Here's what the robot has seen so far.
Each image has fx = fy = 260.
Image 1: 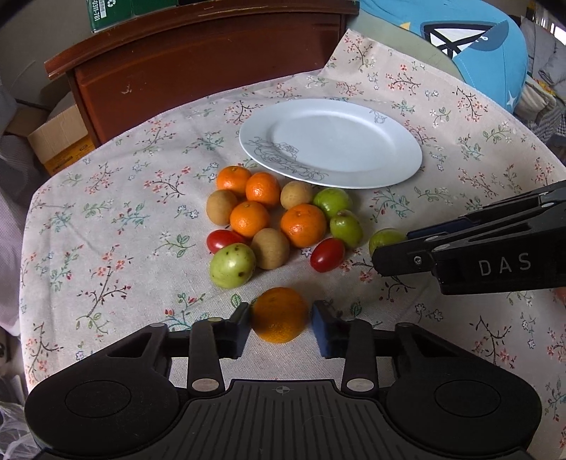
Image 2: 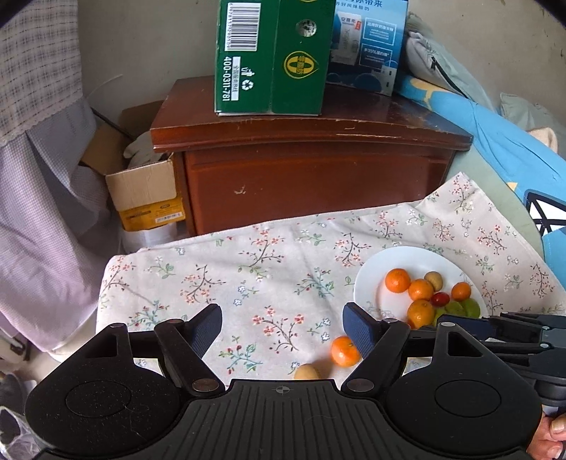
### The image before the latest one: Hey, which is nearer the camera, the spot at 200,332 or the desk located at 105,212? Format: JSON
{"estimate": "spot at 200,332"}

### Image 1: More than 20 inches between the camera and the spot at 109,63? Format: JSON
{"estimate": false}

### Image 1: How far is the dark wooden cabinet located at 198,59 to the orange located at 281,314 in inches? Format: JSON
{"estimate_in": 14.0}

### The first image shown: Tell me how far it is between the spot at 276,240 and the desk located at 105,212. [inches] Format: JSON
{"estimate_in": 7.4}

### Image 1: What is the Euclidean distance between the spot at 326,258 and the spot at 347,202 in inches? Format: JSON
{"estimate_in": 2.0}

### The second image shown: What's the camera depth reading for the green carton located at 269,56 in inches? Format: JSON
{"estimate_in": 8.3}

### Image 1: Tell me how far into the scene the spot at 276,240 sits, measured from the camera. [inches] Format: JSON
{"estimate_in": 7.0}

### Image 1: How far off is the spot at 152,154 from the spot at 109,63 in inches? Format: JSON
{"estimate_in": 5.9}

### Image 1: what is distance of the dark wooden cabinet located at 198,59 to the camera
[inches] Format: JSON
{"estimate_in": 11.5}

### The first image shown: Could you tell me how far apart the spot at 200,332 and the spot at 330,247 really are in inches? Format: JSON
{"estimate_in": 4.5}

